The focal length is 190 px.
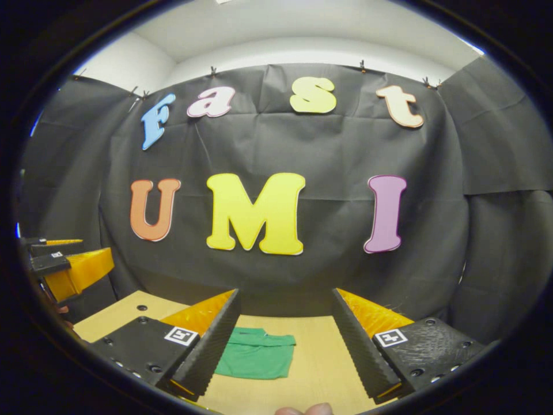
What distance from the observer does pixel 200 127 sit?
71.3 centimetres

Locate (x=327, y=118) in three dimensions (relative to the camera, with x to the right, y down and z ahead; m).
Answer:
(0.215, -0.442, 0.693)

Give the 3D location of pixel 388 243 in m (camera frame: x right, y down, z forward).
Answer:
(0.398, 0.145, 0.559)

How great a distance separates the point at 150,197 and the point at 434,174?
1.255 m

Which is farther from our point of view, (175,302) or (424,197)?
(175,302)

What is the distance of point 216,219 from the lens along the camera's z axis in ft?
2.115

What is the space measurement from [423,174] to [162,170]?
114.2 cm

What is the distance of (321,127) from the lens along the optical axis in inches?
27.11

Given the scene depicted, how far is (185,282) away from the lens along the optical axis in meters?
0.621

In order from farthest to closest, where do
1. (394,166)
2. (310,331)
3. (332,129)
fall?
(332,129) > (394,166) > (310,331)

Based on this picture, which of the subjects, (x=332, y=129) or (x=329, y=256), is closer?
(x=329, y=256)

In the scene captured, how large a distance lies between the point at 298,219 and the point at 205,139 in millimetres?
540

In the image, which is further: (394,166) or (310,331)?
(394,166)

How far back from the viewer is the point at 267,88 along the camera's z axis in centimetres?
73.3

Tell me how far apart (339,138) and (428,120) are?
0.530 meters

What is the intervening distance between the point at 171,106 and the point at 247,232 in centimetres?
92.8

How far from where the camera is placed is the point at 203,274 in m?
0.618

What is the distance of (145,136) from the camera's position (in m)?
0.755

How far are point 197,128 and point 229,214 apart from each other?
0.478 metres

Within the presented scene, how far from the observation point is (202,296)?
0.626 meters

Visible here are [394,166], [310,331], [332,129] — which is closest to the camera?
[310,331]

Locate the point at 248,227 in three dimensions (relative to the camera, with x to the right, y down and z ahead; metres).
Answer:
(-0.097, 0.078, 0.629)

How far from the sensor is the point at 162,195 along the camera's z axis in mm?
681
